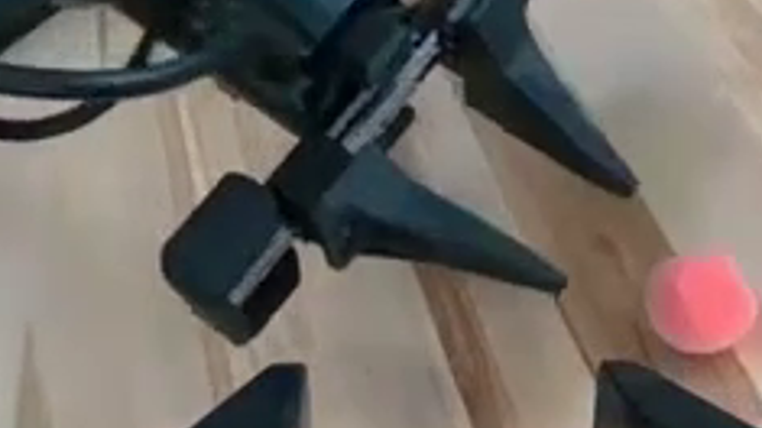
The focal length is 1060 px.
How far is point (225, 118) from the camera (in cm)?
52.7
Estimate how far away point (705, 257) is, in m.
0.33
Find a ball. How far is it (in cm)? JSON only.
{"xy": [705, 303], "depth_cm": 32.0}
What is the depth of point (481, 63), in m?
0.32
